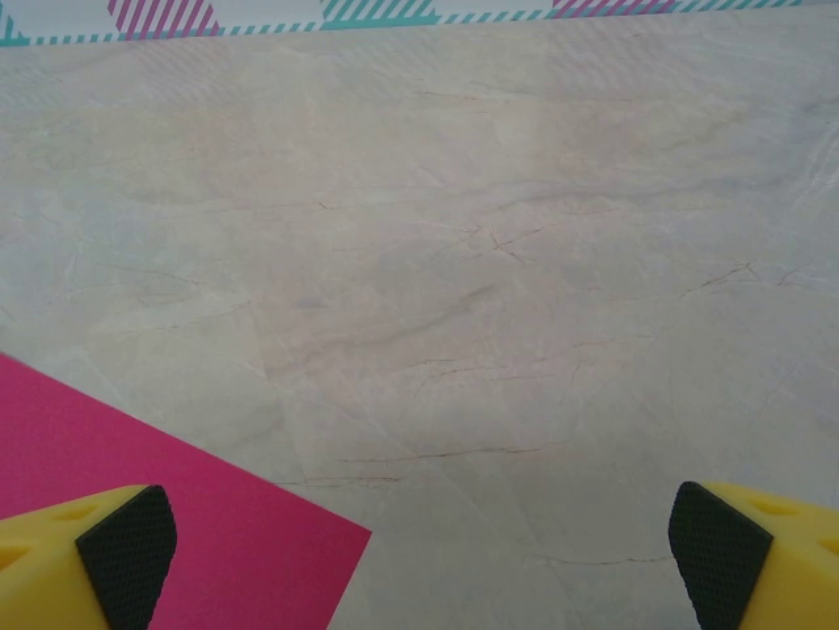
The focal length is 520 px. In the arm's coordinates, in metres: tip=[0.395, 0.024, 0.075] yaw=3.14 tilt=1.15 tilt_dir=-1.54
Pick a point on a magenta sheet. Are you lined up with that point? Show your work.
Magenta sheet: pixel (237, 553)
Going straight down, the gripper lands at: (438, 591)
Gap right in the picture ~ -0.059 m
Gap up in the picture ~ 0.011 m
Picture right, in the arm's axes = (cos(yaw), sin(yaw)) = (cos(3.14), sin(3.14)) = (-1.000, 0.002)
Picture up, in the arm's axes = (-sin(yaw), cos(yaw)) = (-0.002, -1.000)
Move = gap right * picture right + gap up * picture up = -0.059 * (-1.000, 0.002) + 0.011 * (-0.002, -1.000) = (0.059, -0.011) m
Target = tip + move = (0.395, 0.024) + (0.059, -0.011) = (0.454, 0.013) m
Distance to move = sqrt(0.059**2 + (-0.011)**2) = 0.060 m
Lined up (within 0.02 m)? 0.060 >= 0.02, so no
